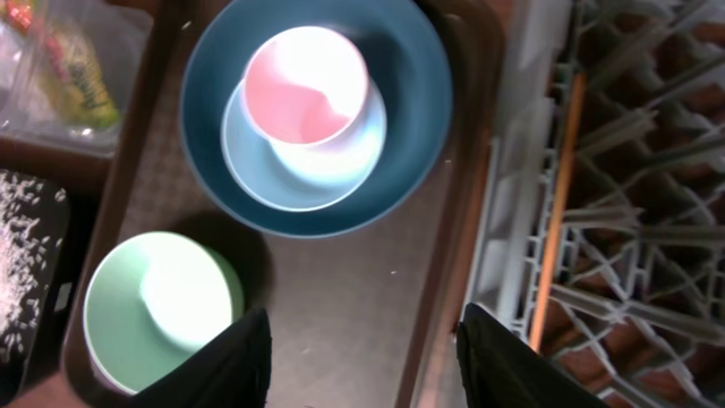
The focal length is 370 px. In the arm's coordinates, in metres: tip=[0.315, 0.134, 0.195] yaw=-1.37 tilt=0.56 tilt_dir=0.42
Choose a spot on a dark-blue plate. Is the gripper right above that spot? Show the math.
Dark-blue plate: at (386, 26)
Going straight down, the gripper lands at: (393, 276)
Offset right in the picture ~ -0.003 m
Offset up in the picture ~ 0.191 m
Picture right, in the arm's axes = (cos(yaw), sin(yaw)) = (cos(-1.37), sin(-1.37)) = (0.199, -0.980)
Picture up, in the arm's axes = (-sin(yaw), cos(yaw)) = (0.980, 0.199)
Move = offset right * picture right + offset up * picture up = -0.003 * (0.199, -0.980) + 0.191 * (0.980, 0.199) = (0.187, 0.041) m
Goal = tip + move = (0.315, 0.134) + (0.187, 0.041) = (0.502, 0.175) m
Distance to move = sqrt(0.187**2 + 0.041**2) = 0.191 m
Lined up (within 0.02 m)? 0.191 >= 0.02, so no
